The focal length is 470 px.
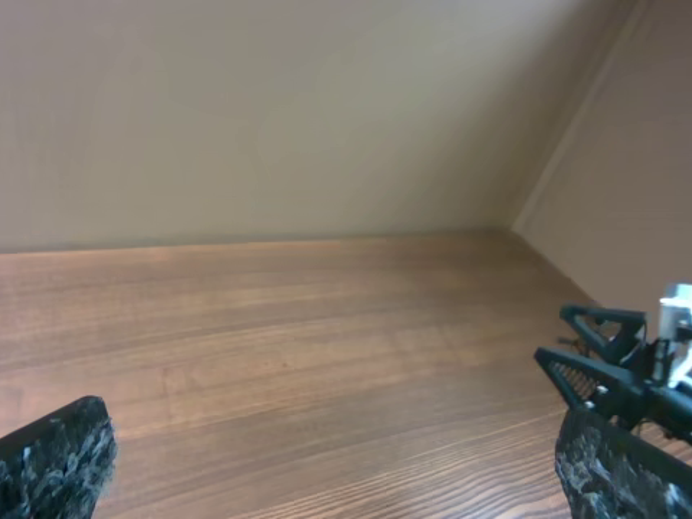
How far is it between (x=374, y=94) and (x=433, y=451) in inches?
24.03

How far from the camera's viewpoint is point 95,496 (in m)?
0.091

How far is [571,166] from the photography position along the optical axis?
45.16 inches

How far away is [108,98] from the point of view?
26.41 inches

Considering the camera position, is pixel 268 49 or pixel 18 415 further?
pixel 268 49

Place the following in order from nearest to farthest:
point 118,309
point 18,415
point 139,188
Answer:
point 18,415
point 118,309
point 139,188

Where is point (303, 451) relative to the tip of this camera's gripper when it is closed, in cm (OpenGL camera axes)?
(-5.3, -21.2, -50.1)

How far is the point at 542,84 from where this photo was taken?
1.021m

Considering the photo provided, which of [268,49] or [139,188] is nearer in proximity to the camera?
[268,49]

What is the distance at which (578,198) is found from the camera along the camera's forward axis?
1.131 metres

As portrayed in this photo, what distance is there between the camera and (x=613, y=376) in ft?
1.291

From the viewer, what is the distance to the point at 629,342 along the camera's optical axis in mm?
472

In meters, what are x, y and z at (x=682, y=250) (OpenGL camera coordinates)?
(0.679, 0.019, -0.941)

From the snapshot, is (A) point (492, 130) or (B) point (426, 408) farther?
(A) point (492, 130)

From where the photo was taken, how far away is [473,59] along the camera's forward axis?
904 mm

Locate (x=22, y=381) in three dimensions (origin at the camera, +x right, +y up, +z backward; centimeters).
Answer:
(-40.3, -15.1, -57.1)

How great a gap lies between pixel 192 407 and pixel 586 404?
459mm

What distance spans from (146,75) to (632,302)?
3.454 feet

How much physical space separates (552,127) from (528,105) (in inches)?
4.81

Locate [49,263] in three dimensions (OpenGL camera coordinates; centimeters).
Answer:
(-47.9, -0.6, -74.4)

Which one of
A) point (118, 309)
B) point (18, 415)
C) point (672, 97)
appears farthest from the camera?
point (672, 97)

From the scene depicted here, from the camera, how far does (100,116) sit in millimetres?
680

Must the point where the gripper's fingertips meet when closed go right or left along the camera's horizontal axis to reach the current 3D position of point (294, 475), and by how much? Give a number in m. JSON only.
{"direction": "left", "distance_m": 0.061}

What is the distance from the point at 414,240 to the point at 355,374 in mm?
464

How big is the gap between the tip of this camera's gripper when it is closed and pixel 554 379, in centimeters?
40.1

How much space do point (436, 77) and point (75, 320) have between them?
0.746 metres

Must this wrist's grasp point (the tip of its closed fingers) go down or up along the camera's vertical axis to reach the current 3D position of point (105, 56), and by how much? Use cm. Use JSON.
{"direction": "up", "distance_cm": 31.3}
